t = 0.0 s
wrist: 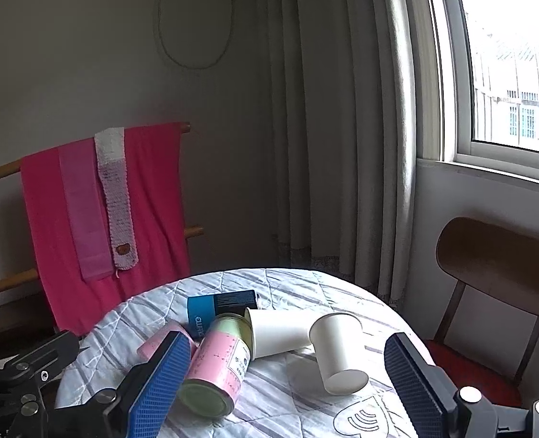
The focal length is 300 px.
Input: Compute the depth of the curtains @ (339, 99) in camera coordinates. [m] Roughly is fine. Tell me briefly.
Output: About 0.97 m from the camera.
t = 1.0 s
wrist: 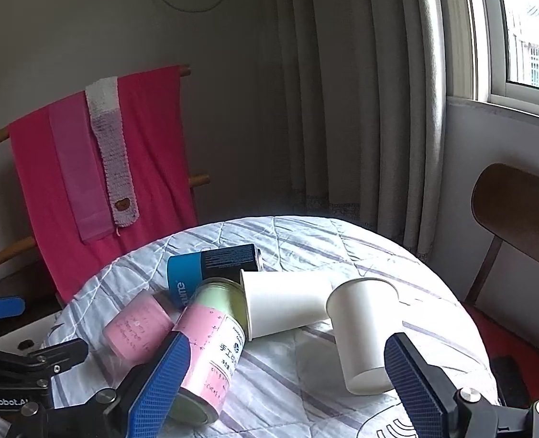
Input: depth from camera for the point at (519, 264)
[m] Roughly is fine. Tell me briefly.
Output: Roughly 0.55 m from the viewpoint.
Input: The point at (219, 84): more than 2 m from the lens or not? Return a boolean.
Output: false
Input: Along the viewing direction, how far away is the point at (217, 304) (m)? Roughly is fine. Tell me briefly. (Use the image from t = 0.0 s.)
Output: Close to 0.42 m.
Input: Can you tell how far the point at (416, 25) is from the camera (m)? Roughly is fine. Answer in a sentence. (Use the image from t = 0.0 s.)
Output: It's about 0.72 m away.
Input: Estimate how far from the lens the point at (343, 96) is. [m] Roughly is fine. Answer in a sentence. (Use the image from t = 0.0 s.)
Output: It's roughly 0.95 m from the lens.
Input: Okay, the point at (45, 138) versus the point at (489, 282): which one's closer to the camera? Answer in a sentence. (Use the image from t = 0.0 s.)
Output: The point at (489, 282) is the nearer one.
